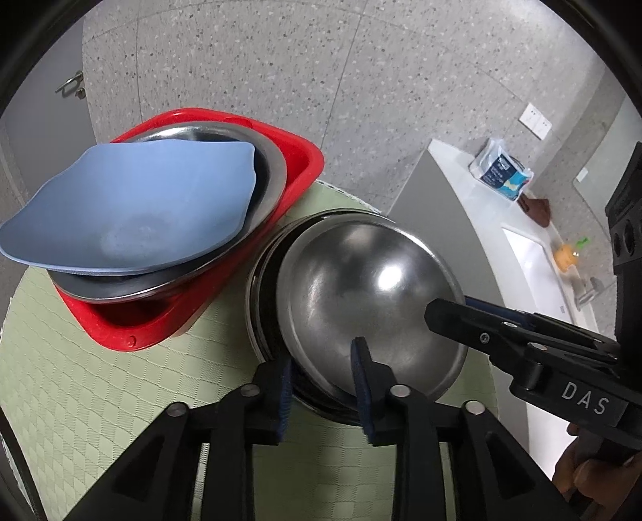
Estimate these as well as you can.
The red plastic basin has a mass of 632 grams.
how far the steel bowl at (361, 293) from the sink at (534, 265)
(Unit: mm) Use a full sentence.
Measured in 3D, the distance from the steel bowl at (361, 293) to the sink at (534, 265) is 820 millimetres.
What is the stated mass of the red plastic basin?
The red plastic basin has a mass of 632 grams.
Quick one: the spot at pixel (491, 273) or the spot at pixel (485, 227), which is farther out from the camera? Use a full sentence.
Between the spot at pixel (485, 227) and the spot at pixel (491, 273), the greater distance from the camera belongs to the spot at pixel (485, 227).
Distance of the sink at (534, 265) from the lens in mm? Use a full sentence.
The sink at (534, 265) lies at roughly 613 millimetres from the camera.
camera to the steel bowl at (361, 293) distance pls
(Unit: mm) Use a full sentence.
Relative to the camera, the steel bowl at (361, 293) sits at a depth of 171 millimetres.
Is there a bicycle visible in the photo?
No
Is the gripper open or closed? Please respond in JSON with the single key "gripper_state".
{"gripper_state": "open"}
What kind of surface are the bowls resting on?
A pale green textured surface
